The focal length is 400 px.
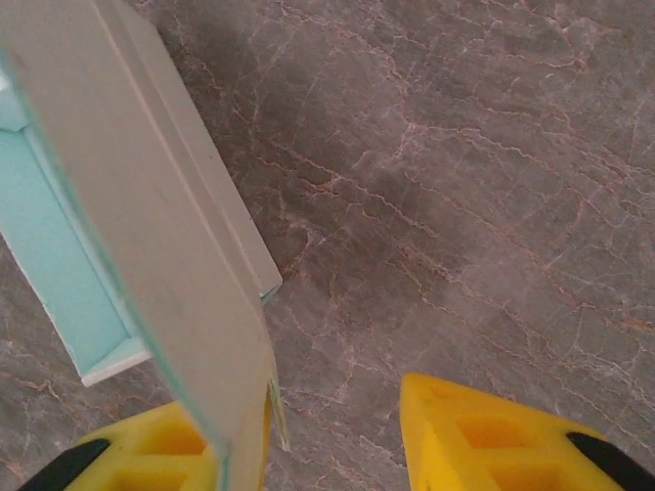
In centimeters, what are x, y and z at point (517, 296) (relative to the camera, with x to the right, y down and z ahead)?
(9.1, 2.7, 19.6)

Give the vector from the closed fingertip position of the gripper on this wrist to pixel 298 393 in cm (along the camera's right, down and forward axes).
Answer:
(-1.9, 4.8, 12.7)

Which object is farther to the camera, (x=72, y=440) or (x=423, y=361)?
(x=72, y=440)

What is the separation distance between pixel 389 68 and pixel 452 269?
10.4 centimetres

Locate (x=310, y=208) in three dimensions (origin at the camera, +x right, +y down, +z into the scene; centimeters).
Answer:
(-1.1, -1.8, 20.7)

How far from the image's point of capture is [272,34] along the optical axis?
7.88 inches

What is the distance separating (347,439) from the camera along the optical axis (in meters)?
0.22

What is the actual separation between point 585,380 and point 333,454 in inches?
5.40

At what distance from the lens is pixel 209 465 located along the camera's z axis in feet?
0.19

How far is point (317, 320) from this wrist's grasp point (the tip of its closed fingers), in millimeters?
121

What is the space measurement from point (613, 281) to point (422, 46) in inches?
5.69

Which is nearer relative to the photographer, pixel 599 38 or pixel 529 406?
pixel 599 38

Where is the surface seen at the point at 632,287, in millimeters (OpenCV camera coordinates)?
(143, 22, 187)

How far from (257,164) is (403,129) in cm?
7.7

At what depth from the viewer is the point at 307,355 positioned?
0.712 feet

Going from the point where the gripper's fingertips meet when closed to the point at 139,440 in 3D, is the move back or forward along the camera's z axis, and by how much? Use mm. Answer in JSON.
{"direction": "back", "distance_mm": 27}

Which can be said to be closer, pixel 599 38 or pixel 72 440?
pixel 599 38

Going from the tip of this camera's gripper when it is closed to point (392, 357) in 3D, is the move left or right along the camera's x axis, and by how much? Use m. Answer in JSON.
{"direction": "right", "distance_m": 0.032}

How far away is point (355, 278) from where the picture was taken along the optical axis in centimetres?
20.8

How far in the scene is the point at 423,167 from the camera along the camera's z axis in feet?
0.64

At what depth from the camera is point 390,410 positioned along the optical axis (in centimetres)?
21.3

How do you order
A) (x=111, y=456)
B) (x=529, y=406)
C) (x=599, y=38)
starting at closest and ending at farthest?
(x=111, y=456)
(x=599, y=38)
(x=529, y=406)

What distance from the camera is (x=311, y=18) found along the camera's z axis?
196 millimetres

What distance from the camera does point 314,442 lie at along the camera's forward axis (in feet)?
0.73

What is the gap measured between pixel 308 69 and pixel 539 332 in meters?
0.17

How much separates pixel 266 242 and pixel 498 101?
0.13 meters

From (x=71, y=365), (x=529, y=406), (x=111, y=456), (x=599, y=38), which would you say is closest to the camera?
(x=111, y=456)
